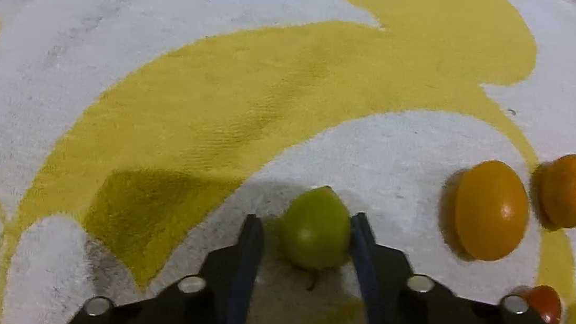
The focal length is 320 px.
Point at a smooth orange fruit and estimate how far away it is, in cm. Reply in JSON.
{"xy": [492, 217], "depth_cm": 11.0}
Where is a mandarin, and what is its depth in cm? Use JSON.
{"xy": [570, 190], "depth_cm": 11.8}
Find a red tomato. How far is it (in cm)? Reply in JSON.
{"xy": [545, 304], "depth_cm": 10.0}
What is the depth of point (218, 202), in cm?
12.5
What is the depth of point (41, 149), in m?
0.120
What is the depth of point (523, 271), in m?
0.126
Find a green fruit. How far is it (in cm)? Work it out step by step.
Pixel: (315, 234)
Edges: (291, 202), (340, 266)
Apparent span = √((340 − 291)² + (266 − 202)²) = 81 px
Physical span ≈ 3.0 cm
Depth = focal length × physical span ÷ apparent span = 320 × 3.0 ÷ 81 = 11.9 cm
